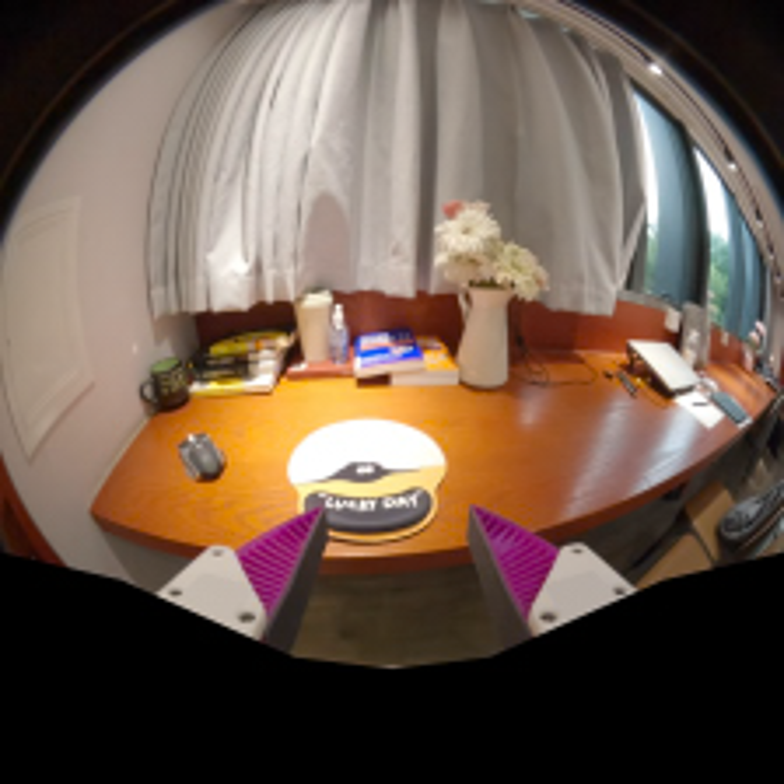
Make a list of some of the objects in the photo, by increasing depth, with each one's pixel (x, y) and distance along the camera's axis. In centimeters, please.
1. computer mouse: [201, 456], 39.7 cm
2. mouse pad: [376, 481], 41.2 cm
3. dark mug: [166, 386], 52.6 cm
4. white flower vase: [484, 334], 62.4 cm
5. beige tumbler: [313, 313], 65.4 cm
6. book: [439, 369], 66.4 cm
7. clear plastic bottle: [341, 337], 67.6 cm
8. book: [327, 369], 69.2 cm
9. book: [397, 351], 69.4 cm

